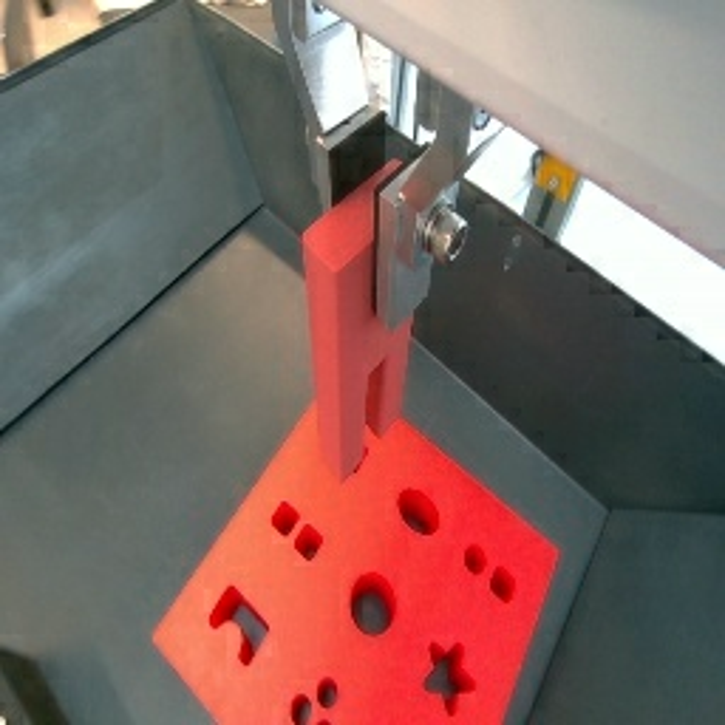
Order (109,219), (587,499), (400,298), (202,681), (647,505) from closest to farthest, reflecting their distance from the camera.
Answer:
1. (400,298)
2. (202,681)
3. (647,505)
4. (587,499)
5. (109,219)

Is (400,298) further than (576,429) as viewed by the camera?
No

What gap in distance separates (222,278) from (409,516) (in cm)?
30.9

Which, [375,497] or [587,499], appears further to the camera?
[587,499]

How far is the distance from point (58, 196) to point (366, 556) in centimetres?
42.4

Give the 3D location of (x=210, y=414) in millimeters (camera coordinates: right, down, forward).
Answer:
(-149, 41, 461)

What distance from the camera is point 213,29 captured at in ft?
1.732

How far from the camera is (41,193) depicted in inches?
17.99

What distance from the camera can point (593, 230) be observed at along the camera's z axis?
0.450m

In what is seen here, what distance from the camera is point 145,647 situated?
36.7 cm

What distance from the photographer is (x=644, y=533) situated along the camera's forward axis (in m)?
0.392

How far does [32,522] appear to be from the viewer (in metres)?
0.406

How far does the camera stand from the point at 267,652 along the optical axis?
32.3cm

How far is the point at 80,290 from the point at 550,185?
1.613ft

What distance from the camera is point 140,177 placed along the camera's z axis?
509mm

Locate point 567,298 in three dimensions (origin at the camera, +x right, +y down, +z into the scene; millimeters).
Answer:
(187, -42, 385)

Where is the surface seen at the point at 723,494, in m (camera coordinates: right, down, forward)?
(0.302, 0.081, 0.358)

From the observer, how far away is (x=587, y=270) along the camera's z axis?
0.368 meters

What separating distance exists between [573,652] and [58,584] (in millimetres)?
444

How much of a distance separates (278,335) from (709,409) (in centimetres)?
40.3

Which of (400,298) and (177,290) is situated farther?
(177,290)

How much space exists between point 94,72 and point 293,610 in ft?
1.561

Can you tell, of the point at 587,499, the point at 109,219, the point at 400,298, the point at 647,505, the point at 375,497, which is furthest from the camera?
the point at 109,219
